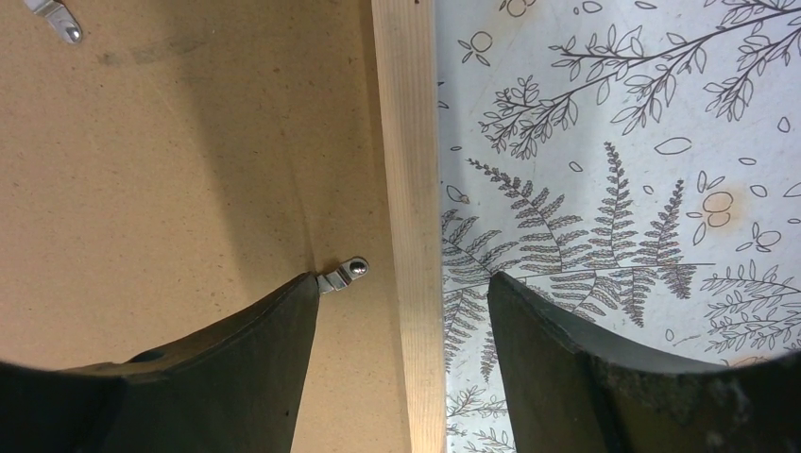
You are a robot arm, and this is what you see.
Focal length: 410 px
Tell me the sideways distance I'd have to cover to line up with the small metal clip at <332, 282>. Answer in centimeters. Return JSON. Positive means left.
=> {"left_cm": 2.6}
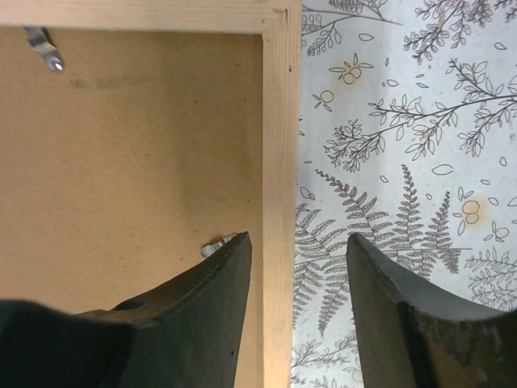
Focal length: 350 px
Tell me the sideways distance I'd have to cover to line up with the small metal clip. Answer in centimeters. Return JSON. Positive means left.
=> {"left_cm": 11.1}
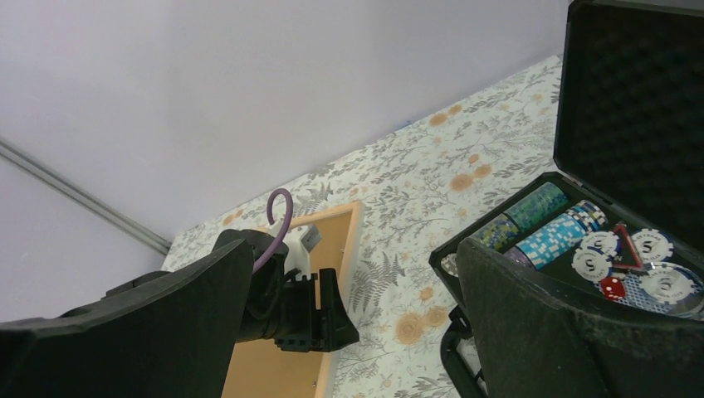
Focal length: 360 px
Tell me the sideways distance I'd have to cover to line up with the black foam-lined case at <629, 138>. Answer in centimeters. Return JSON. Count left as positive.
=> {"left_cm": -28.3}
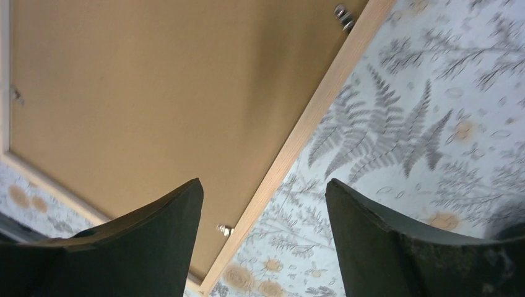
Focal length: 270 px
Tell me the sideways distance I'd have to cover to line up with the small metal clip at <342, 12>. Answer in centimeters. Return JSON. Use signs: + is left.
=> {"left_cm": -5.6}
